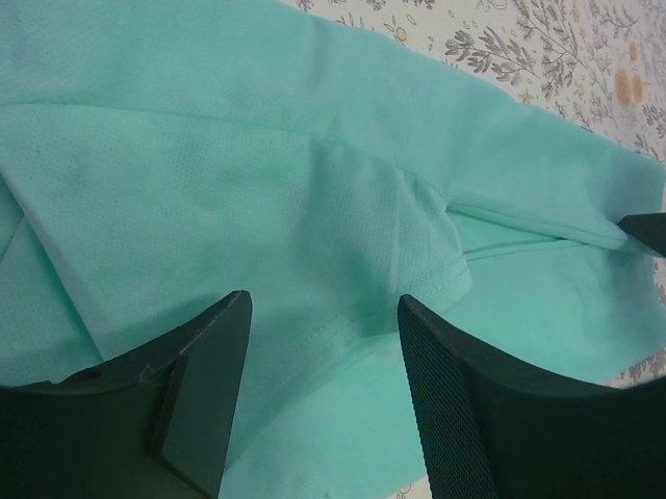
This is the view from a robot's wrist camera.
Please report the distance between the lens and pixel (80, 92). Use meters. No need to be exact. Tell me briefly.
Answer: 0.13 m or so.
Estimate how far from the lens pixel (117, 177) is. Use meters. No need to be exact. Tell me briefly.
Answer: It's about 0.14 m away.
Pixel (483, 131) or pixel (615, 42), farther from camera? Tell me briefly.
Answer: pixel (615, 42)
